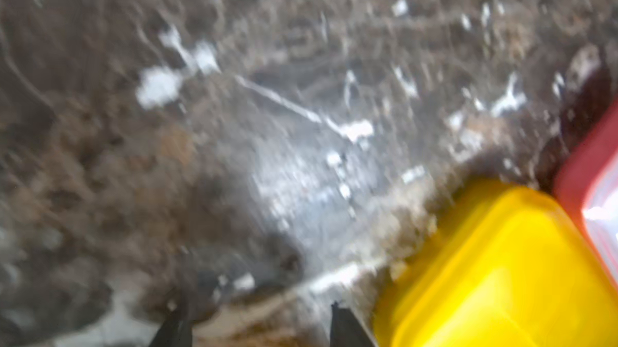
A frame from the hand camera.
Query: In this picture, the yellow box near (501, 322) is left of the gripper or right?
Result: right
